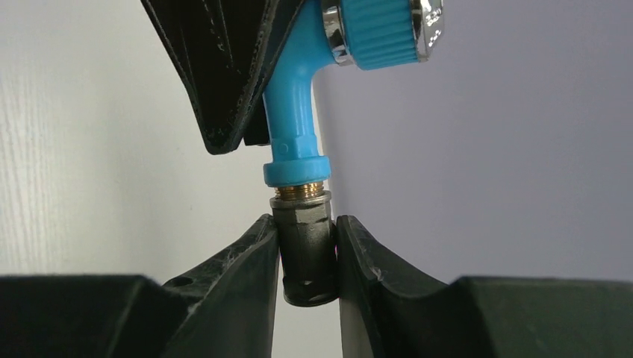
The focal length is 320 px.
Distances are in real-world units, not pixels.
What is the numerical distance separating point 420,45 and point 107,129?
1.548ft

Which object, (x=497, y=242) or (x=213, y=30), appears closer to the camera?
(x=213, y=30)

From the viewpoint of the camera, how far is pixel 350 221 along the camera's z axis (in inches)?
4.82

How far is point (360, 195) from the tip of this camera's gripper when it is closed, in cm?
67.6

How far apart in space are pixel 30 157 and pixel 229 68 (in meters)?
0.398

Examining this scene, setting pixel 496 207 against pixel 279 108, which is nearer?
pixel 279 108

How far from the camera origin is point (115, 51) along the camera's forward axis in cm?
47.0

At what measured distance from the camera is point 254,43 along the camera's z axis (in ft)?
0.365

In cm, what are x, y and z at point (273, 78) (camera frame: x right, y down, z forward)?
(-1.5, -3.7, 12.1)

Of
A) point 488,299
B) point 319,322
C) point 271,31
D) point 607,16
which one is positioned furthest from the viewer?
point 319,322

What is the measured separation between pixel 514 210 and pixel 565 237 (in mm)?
88

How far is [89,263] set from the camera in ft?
1.327

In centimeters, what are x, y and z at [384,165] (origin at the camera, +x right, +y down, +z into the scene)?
(16.8, -2.8, 77.3)

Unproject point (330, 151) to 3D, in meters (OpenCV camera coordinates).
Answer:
(0.044, -0.071, 0.867)

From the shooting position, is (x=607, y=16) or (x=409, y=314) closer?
(x=409, y=314)

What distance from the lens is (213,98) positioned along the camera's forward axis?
0.127m

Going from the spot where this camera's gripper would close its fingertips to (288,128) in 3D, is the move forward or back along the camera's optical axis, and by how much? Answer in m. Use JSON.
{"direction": "back", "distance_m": 0.026}

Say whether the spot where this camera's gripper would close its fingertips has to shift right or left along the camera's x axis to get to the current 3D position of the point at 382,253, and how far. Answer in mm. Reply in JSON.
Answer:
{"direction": "right", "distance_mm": 22}

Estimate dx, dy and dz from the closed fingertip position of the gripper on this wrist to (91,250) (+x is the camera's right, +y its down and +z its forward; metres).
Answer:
(-0.282, 0.075, 0.258)

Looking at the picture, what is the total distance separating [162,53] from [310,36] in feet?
1.671

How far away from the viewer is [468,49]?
64.7cm

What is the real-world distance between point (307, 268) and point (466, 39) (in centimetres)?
68.8

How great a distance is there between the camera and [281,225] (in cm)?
12.3

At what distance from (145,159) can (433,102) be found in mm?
570

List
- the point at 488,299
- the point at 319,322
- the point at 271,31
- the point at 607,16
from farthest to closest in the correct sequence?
the point at 319,322
the point at 607,16
the point at 271,31
the point at 488,299

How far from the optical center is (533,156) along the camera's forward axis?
582 mm

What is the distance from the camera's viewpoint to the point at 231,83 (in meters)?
0.121
